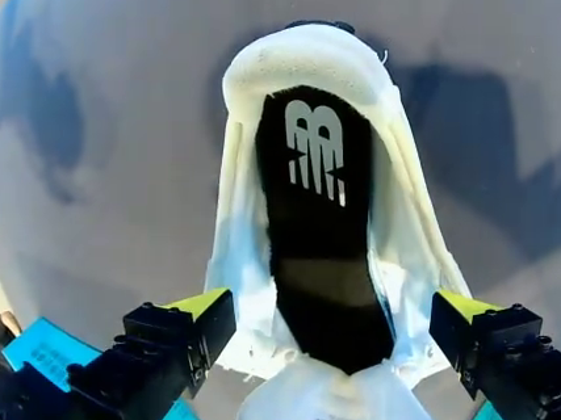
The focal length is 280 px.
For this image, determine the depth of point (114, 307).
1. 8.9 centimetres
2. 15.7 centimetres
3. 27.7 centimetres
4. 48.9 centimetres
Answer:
3.
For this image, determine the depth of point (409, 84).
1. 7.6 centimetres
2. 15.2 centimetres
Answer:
2.
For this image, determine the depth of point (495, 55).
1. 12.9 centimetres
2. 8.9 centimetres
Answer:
1.
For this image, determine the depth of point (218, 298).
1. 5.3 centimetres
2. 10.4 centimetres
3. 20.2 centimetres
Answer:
2.
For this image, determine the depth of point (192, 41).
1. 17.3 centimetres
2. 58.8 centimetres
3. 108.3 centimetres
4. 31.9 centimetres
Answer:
1.
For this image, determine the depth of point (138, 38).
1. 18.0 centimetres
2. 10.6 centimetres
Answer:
1.
